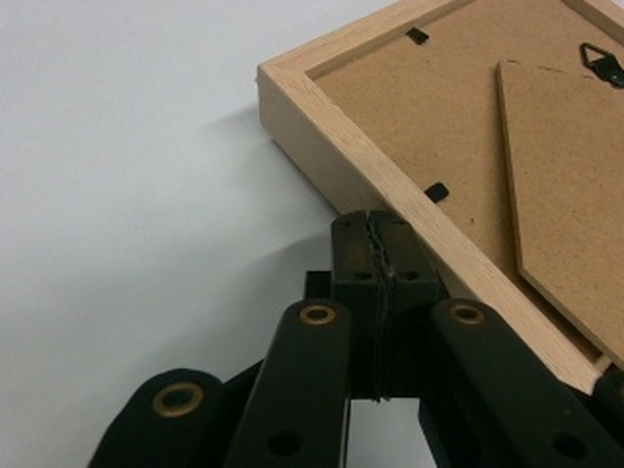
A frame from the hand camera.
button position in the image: no button in this image
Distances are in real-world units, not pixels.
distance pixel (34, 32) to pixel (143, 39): 3.9cm
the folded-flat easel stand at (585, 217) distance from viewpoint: 9.3cm
